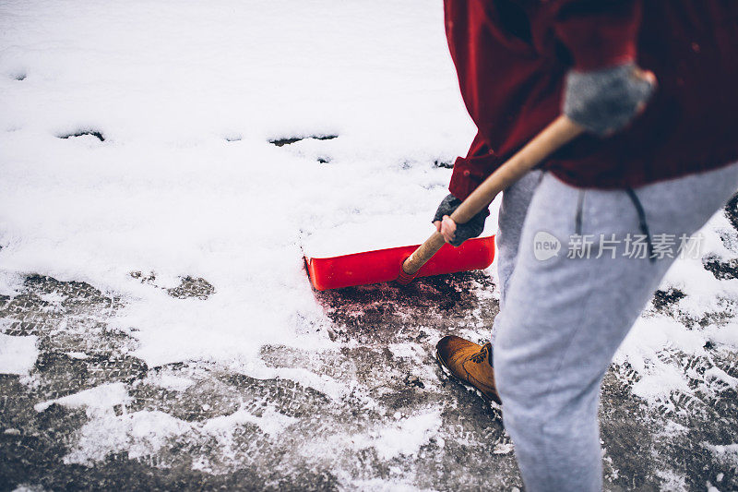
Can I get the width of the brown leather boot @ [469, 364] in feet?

About 0.4 ft.

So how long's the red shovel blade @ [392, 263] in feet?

About 1.8 ft.

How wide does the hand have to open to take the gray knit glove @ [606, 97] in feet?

About 0.3 ft.

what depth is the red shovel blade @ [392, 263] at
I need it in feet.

About 4.9 ft.

